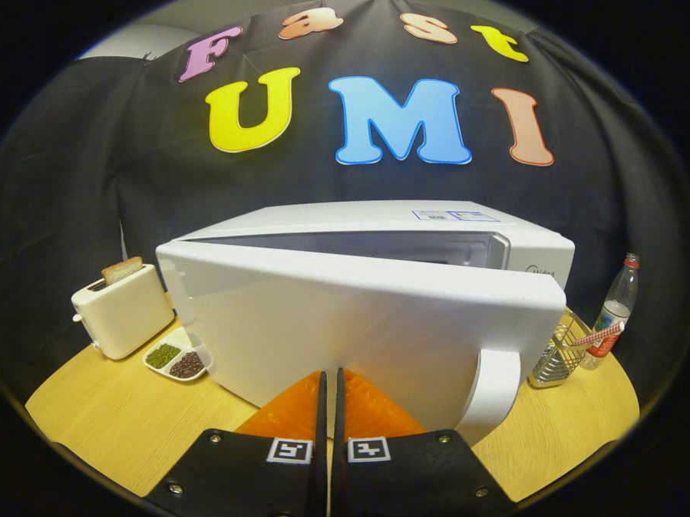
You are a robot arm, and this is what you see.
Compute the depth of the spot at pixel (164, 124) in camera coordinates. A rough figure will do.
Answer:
58 cm
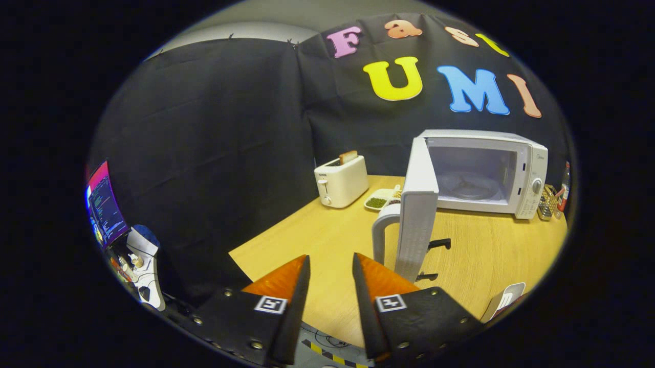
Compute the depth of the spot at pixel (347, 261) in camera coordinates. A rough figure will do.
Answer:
36 cm
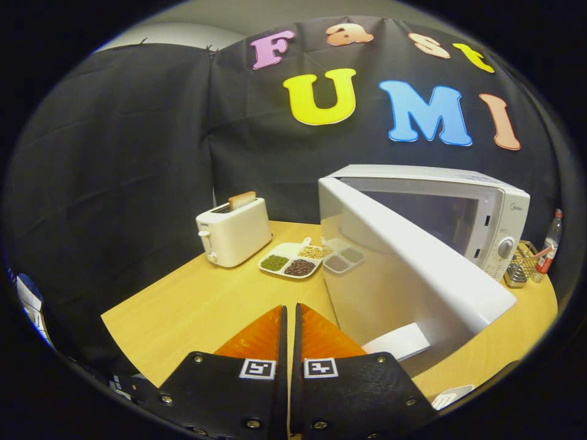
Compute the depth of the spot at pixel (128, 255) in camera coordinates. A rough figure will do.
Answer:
60 cm
